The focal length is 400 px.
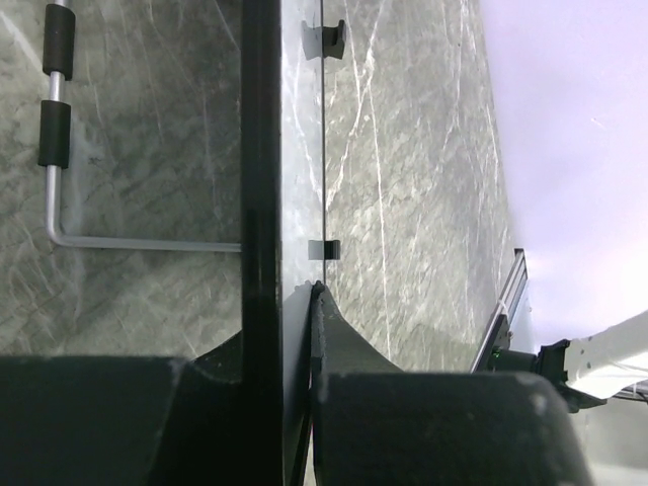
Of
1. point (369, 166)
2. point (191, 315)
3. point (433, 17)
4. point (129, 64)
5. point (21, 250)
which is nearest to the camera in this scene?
point (21, 250)

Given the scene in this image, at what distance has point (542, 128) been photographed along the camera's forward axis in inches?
26.11

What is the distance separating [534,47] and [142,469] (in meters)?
0.753

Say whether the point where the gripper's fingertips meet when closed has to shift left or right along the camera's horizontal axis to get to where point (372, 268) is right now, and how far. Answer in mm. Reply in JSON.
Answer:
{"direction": "right", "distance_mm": 51}

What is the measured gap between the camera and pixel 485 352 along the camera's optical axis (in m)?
0.612

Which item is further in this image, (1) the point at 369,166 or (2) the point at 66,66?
(1) the point at 369,166

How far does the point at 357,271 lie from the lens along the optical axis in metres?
0.341

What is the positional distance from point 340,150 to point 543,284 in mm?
689

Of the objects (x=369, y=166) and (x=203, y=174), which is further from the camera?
(x=369, y=166)

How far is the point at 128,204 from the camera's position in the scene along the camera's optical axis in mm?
188

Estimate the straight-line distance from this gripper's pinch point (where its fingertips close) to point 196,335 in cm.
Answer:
9.9

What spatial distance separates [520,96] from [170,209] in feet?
2.133

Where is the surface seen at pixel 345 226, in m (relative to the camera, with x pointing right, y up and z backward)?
(0.019, 0.016, -0.326)

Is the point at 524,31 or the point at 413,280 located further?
the point at 524,31

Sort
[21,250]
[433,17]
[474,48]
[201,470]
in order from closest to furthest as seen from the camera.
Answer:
[201,470]
[21,250]
[433,17]
[474,48]

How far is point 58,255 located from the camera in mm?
165

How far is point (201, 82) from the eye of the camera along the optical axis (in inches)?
8.62

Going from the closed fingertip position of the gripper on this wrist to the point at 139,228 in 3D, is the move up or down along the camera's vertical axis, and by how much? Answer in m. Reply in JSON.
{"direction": "up", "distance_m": 0.026}

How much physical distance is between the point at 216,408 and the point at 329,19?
0.329 metres

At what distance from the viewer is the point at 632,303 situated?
29.32 inches

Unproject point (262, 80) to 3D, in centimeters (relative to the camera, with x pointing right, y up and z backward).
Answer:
(-1.0, 2.7, -6.4)

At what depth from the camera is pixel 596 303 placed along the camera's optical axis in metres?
0.781

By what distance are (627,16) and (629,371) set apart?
0.476m

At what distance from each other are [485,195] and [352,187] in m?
0.368

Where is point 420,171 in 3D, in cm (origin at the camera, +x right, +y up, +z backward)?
(10.8, 8.1, -43.4)

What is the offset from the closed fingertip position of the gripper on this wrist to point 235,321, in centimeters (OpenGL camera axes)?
(-4.7, -2.8, -8.9)

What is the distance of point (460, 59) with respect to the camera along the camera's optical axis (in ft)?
1.740
